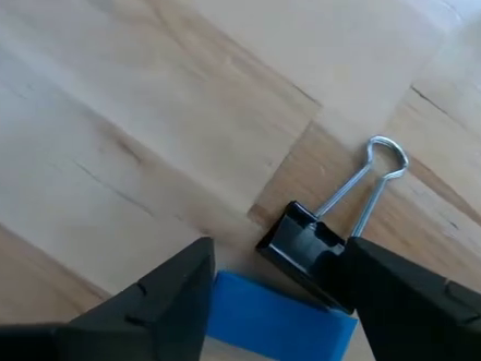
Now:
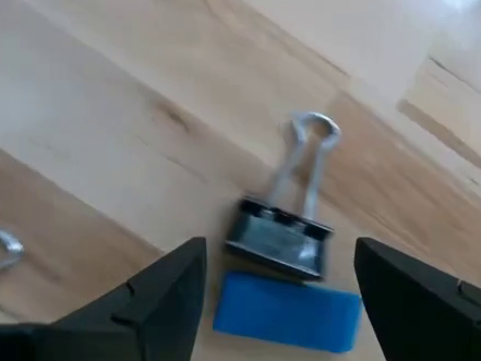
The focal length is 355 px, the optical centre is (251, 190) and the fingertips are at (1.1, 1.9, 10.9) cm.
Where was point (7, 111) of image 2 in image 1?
out of view
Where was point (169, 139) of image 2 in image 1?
[119, 171]
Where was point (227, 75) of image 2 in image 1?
[186, 103]
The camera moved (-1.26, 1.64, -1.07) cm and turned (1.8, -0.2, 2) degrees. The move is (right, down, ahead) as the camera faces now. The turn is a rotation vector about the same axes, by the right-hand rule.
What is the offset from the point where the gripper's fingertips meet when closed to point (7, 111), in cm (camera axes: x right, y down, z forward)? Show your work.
In image 1: out of view, so can't triangulate
Estimated depth ~ 11.3 cm
Right of the camera ~ -7.9 cm
Down from the camera ~ -2.6 cm
Offset = (right, down, depth) - fingertips = (-7.9, -2.6, 11.3) - (1.1, 1.9, 10.9) = (-9.0, -4.5, 0.4) cm
Would the fingertips close on that exact spot? no
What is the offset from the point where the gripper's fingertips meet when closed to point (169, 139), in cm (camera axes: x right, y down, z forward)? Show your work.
In image 1: (119, 171)
Lens distortion: small
Corrected for the turn = (119, 171) rotated by (-1.8, 0.2, -2) degrees = (120, 187)
Disparity in x = 120 - 169 = -49 px
Pixels from centre = 120 - 251 = -131 px
Depth = (focal length * move right - pixels from centre * move ahead) / disparity = (355 * (-1.26) - (-131) * (-1.07)) / (-49) = (-447.3 - 140.17) / (-49) = -587.47 / (-49) = 12.0 cm
Right of the camera = (x - centre x) * depth / focal length = (169 - 251) * 12.0 / 355 = -2.8 cm
Down from the camera = (y - centre y) * depth / focal length = (139 - 190) * 12.0 / 355 = -1.7 cm
Offset = (right, down, depth) - fingertips = (-2.8, -1.7, 12.0) - (1.1, 1.9, 10.9) = (-3.9, -3.6, 1.1) cm
Would the fingertips close on that exact spot? no
